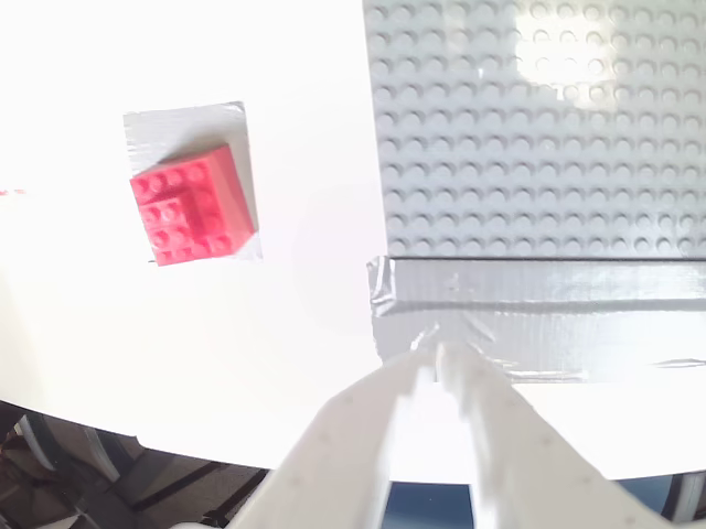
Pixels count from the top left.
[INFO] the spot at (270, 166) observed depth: 0.180 m
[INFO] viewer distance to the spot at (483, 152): 0.166 m
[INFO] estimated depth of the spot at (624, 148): 0.155 m
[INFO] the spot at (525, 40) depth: 0.151 m
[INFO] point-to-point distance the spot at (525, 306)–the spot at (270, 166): 0.111 m
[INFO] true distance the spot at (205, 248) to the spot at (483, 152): 0.105 m
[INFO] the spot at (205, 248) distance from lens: 0.168 m
